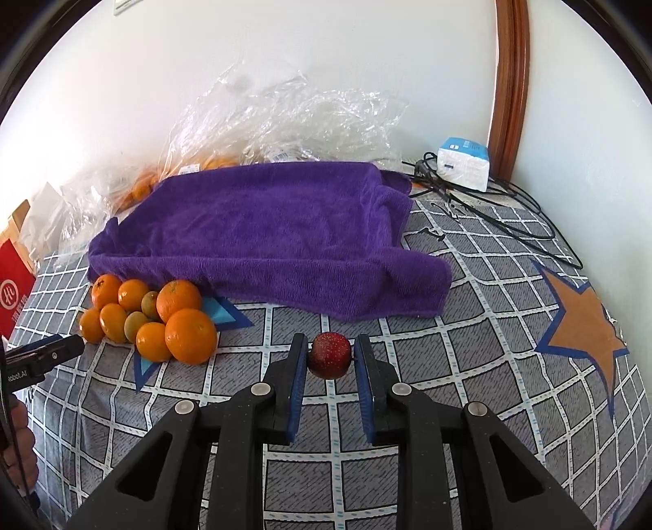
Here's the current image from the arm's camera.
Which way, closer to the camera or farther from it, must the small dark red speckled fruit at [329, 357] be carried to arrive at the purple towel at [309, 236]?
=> farther
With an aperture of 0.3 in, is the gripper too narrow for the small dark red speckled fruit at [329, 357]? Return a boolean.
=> True
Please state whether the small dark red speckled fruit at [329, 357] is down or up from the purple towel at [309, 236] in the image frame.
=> down
